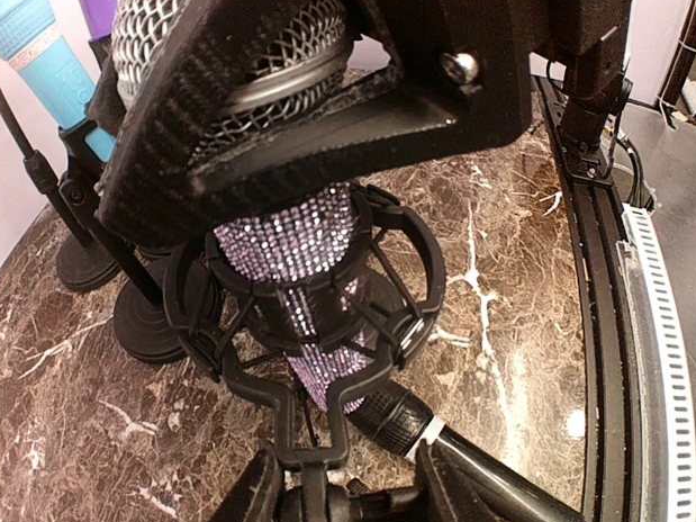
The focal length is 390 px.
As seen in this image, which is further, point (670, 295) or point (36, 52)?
point (670, 295)

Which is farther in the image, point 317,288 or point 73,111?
point 73,111

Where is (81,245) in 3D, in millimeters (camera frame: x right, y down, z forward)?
(-306, -17, 370)

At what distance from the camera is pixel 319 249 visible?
0.320 feet

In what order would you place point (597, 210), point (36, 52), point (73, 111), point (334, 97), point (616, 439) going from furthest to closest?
point (597, 210) → point (616, 439) → point (73, 111) → point (36, 52) → point (334, 97)

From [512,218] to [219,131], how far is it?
391mm

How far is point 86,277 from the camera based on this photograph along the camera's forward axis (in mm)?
349

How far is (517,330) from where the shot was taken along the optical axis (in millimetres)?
312

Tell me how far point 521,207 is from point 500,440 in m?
0.255

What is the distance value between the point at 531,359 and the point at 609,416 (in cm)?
9.0

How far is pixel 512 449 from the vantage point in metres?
0.250

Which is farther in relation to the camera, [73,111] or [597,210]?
[597,210]

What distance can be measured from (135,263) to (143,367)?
9.7cm

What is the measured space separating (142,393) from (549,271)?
39.6cm

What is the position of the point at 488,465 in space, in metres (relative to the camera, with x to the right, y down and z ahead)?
(0.094, 0.135, 0.220)

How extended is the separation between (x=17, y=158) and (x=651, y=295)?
82.9cm

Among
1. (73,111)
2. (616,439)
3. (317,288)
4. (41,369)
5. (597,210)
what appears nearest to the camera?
(317,288)

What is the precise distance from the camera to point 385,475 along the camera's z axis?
247 millimetres

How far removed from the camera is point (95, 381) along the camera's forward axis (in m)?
0.293

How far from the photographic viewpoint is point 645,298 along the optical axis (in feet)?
1.034

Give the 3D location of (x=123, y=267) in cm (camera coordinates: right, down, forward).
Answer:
(-18.1, 0.5, 27.4)

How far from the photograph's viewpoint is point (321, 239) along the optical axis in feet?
0.315

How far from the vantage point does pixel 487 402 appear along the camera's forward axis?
27.6 centimetres
